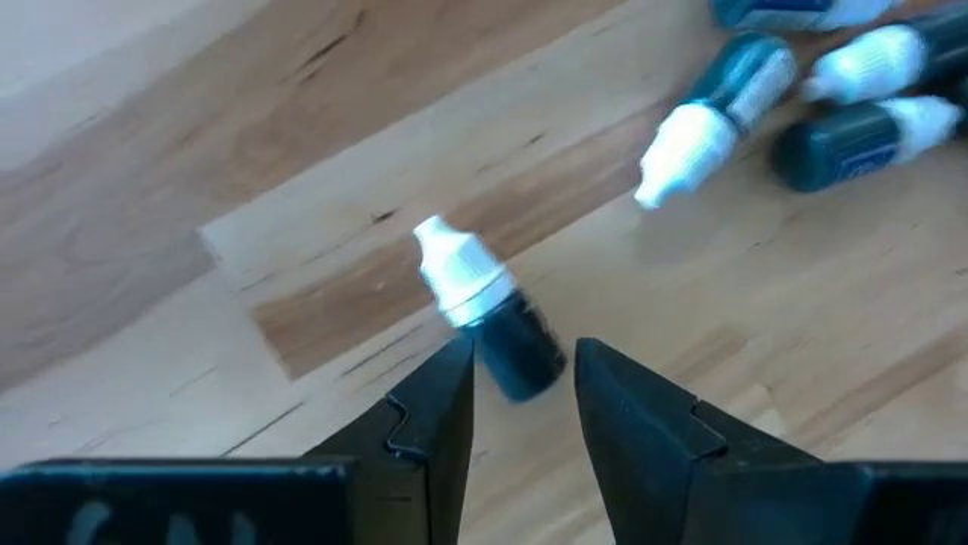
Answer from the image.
Will a move to the left bring the gripper farther from the white cap at (469, 279)? Reply YES or NO. NO
Given the fingertips' 33 millimetres straight-line range, does the tiny dark dropper bottle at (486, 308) lie in range? Reply YES or NO. YES
Determine whether a 30 millimetres forward translation of the gripper moves the fingertips beyond the point level with the white cap at (469, 279). Reply YES or NO. YES
